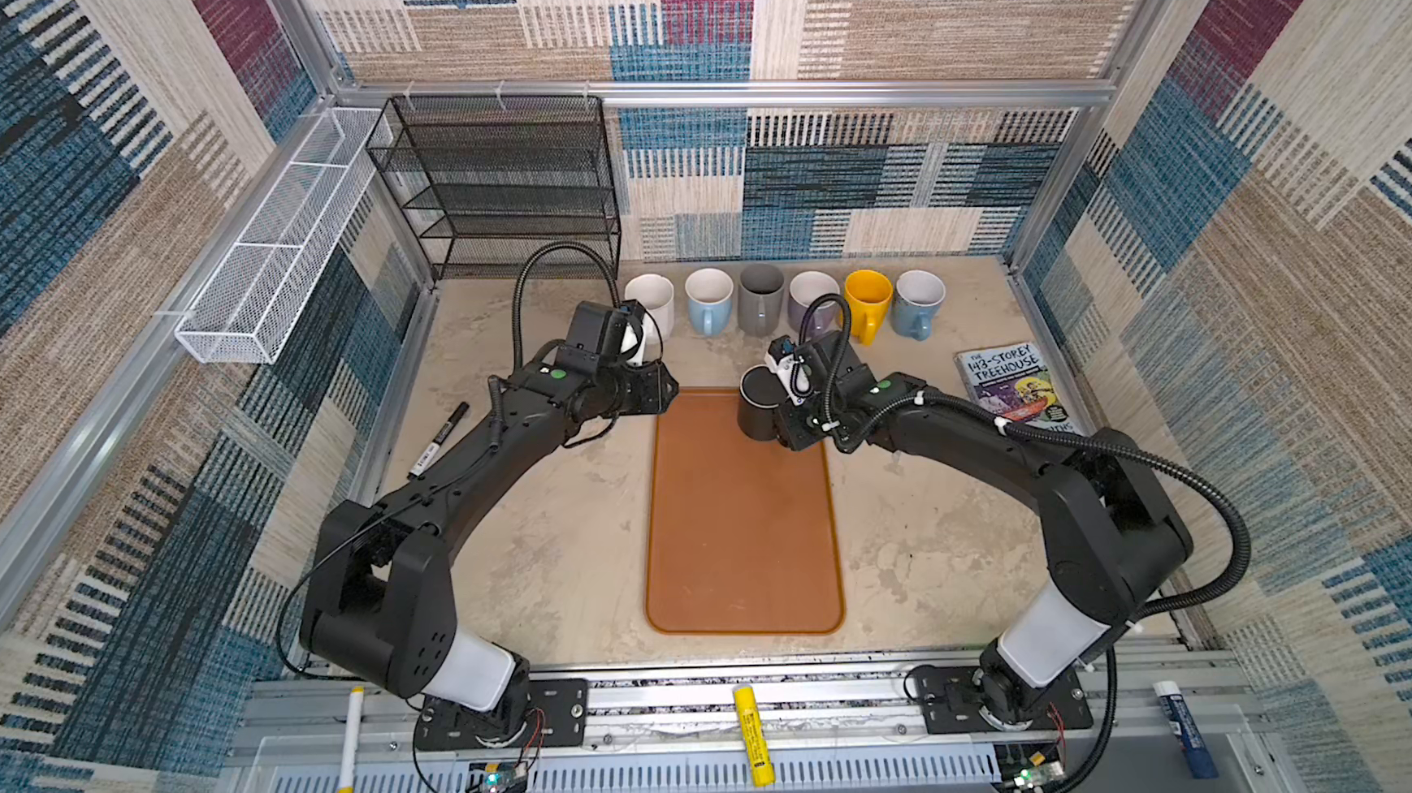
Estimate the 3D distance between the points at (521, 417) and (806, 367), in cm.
34.5
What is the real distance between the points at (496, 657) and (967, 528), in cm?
65.4
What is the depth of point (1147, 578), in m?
0.472
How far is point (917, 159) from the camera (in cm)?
110.7
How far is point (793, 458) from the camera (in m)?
0.960
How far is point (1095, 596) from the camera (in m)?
0.479
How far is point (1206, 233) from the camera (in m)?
0.804
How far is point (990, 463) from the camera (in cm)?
55.0
